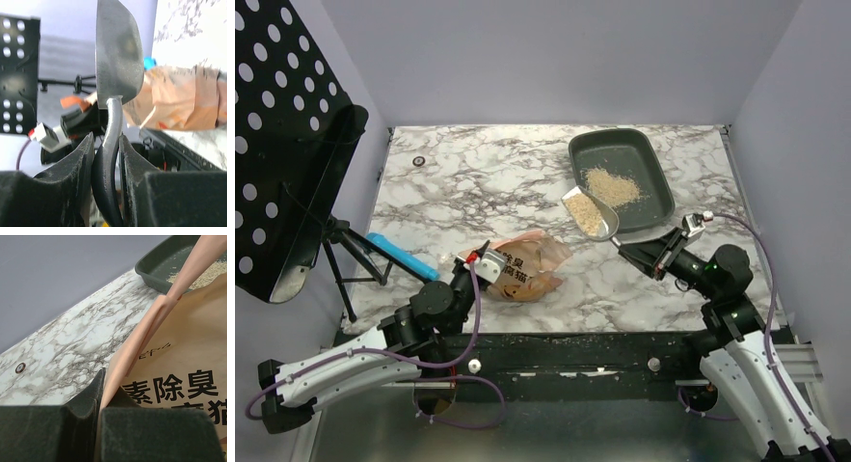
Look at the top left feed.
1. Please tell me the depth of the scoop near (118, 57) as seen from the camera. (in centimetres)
14.9 centimetres from the camera.
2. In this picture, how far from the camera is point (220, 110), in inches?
Point (220, 110) sits about 12.7 inches away.
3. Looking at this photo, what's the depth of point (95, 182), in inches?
It's 4.7 inches away.
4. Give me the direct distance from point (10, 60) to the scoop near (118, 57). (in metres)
My estimate is 0.581 metres.
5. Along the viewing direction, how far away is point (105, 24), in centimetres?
Roughly 14.8 centimetres.
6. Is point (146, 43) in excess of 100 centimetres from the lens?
no
